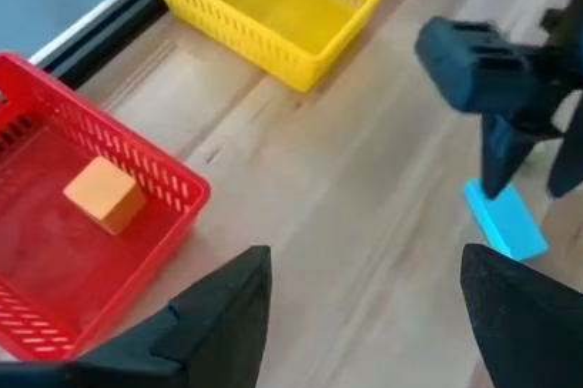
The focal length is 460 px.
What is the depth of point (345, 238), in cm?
29.8
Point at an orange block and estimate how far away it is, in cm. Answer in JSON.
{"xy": [104, 191], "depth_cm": 25.8}
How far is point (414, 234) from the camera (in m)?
0.304
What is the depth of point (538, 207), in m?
0.325
